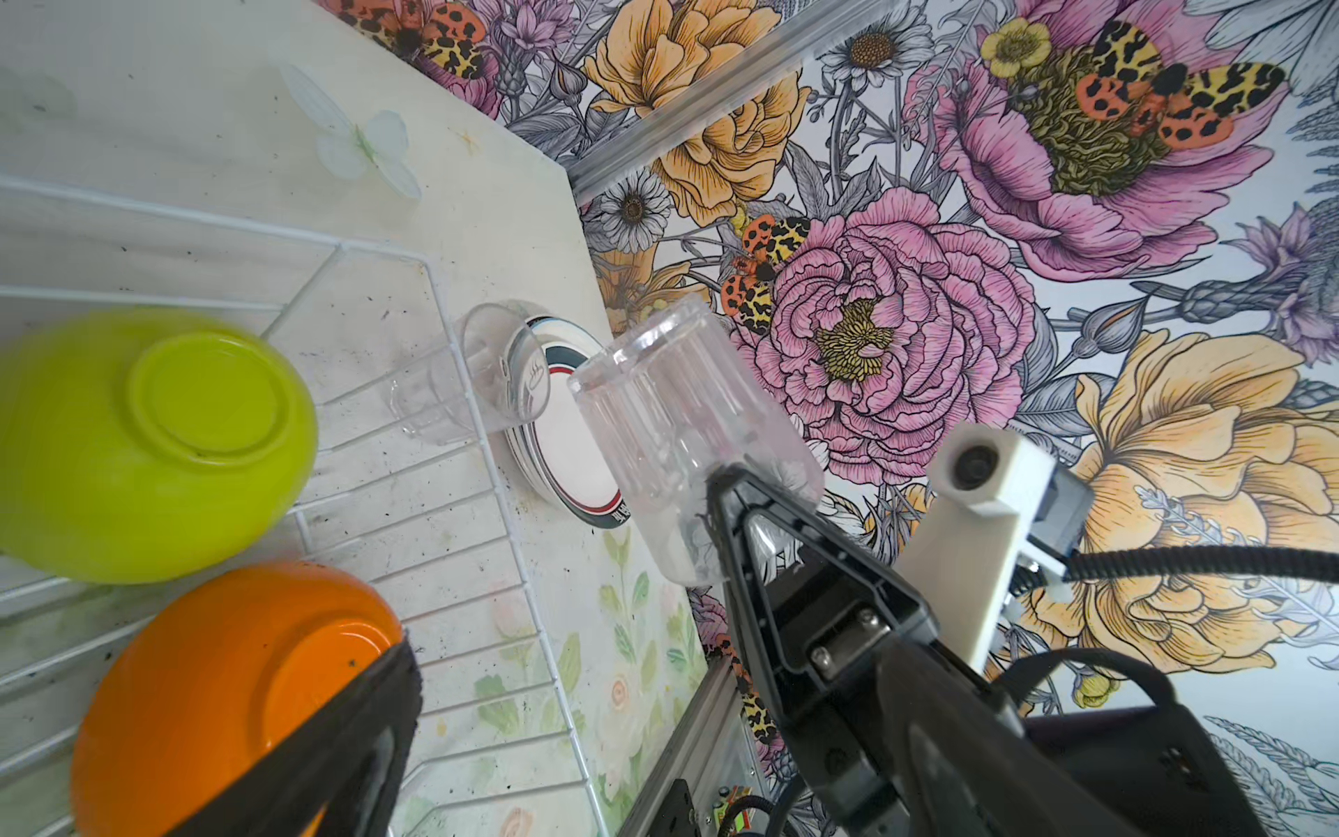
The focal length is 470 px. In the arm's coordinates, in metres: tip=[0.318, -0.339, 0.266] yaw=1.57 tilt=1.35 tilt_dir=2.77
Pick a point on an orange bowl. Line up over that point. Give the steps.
Orange bowl: pixel (258, 646)
Where the gripper would land: (218, 737)
Gap right in the picture: about -0.001 m
Gap up in the picture: about 0.027 m
Picture right, in the arm's axes = (cos(yaw), sin(yaw)) = (cos(1.57), sin(1.57)) = (0.001, 1.000)
Picture up, in the arm's axes = (-sin(yaw), cos(yaw)) = (-1.000, 0.001)
Move = gap right * picture right + gap up * picture up = -0.001 * (0.001, 1.000) + 0.027 * (-1.000, 0.001) = (-0.027, -0.001) m
New position = tip + move = (0.318, -0.339) + (-0.027, -0.001) = (0.291, -0.340) m
Length of the move = sqrt((-0.027)^2 + (-0.001)^2) = 0.027 m
Lined up already (within 0.02 m)? 0.027 >= 0.02, so no
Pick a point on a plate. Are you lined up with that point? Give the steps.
Plate: pixel (555, 448)
Where the gripper would land: (218, 737)
Gap right in the picture: about 0.178 m
Gap up in the picture: about 0.225 m
Picture right, in the arm's axes = (cos(yaw), sin(yaw)) = (cos(1.57), sin(1.57)) = (0.001, 1.000)
Picture up, in the arm's axes = (-sin(yaw), cos(yaw)) = (-1.000, 0.001)
Move = gap right * picture right + gap up * picture up = 0.178 * (0.001, 1.000) + 0.225 * (-1.000, 0.001) = (-0.225, 0.178) m
New position = tip + move = (0.318, -0.339) + (-0.225, 0.178) = (0.093, -0.161) m
Length of the move = sqrt((-0.225)^2 + 0.178^2) = 0.287 m
Lined up (within 0.02 m)? 0.287 >= 0.02, so no
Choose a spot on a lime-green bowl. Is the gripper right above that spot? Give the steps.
Lime-green bowl: pixel (155, 413)
Where the gripper would land: (218, 737)
Gap right in the picture: about -0.068 m
Gap up in the picture: about 0.086 m
Picture right, in the arm's axes = (cos(yaw), sin(yaw)) = (cos(1.57), sin(1.57)) = (0.001, 1.000)
Picture up, in the arm's axes = (-sin(yaw), cos(yaw)) = (-1.000, 0.001)
Move = gap right * picture right + gap up * picture up = -0.068 * (0.001, 1.000) + 0.086 * (-1.000, 0.001) = (-0.086, -0.068) m
New position = tip + move = (0.318, -0.339) + (-0.086, -0.068) = (0.232, -0.407) m
Length of the move = sqrt((-0.086)^2 + (-0.068)^2) = 0.110 m
Lined up (within 0.02 m)? 0.110 >= 0.02, so no
